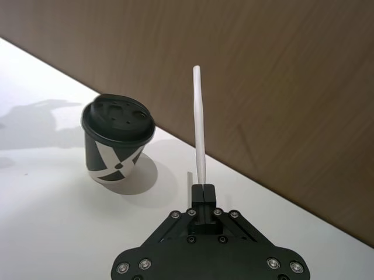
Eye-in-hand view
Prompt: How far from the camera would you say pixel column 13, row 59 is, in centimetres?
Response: 44.0 centimetres.

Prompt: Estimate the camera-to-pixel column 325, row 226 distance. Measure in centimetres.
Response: 41.1 centimetres.

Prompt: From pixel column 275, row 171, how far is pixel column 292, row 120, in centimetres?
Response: 11.4 centimetres.

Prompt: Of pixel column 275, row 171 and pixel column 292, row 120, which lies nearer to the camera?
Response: Pixel column 292, row 120.

